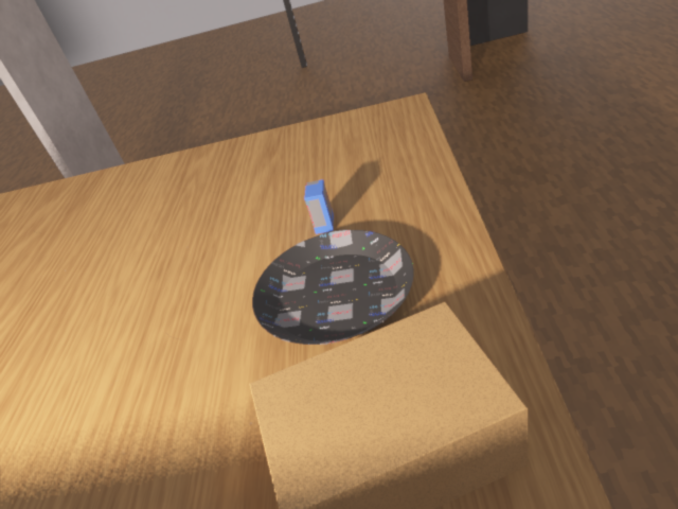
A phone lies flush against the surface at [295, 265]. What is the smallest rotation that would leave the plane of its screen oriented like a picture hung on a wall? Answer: 47 deg
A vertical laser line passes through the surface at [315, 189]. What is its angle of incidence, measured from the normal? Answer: 0 deg
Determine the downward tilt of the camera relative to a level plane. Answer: 37 deg
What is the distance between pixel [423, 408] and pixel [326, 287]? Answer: 12in
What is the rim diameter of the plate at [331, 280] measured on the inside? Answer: 8in
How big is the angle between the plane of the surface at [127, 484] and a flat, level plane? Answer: 0 deg
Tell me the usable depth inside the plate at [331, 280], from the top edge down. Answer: 1in
